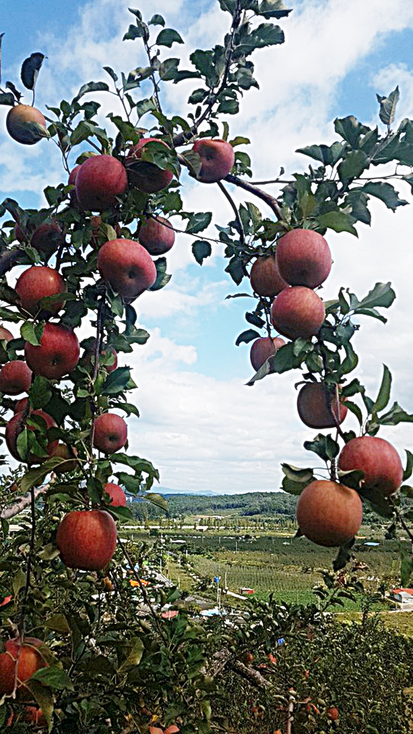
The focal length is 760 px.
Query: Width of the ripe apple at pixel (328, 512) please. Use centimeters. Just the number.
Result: 8.1
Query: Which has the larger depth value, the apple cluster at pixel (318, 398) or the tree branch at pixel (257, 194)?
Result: tree branch
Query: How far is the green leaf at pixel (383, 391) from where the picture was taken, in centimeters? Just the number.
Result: 94.4
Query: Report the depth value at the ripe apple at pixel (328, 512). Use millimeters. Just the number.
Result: 892
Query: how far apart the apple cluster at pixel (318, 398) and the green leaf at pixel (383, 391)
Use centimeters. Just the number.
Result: 9.5
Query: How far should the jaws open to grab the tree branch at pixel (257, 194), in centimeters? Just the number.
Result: 1.2
